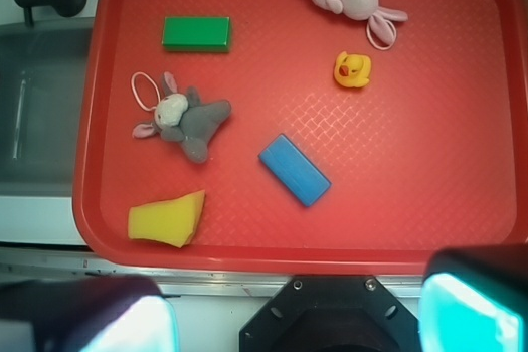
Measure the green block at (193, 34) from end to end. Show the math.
Actual span ≈ 6.1 cm
Opposite edges: (163, 34), (229, 34)
Span in the image = 229 − 163 = 66 px
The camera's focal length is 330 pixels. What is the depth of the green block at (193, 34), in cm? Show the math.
Depth = focal length × actual span / span in the image = 330 × 6.1 / 66 = 30.5 cm
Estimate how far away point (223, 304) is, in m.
0.281
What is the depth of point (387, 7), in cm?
30.9
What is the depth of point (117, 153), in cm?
29.2
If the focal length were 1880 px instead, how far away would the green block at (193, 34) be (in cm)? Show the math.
Depth = focal length × actual span / span in the image = 1880 × 6.1 / 66 = 173.8 cm
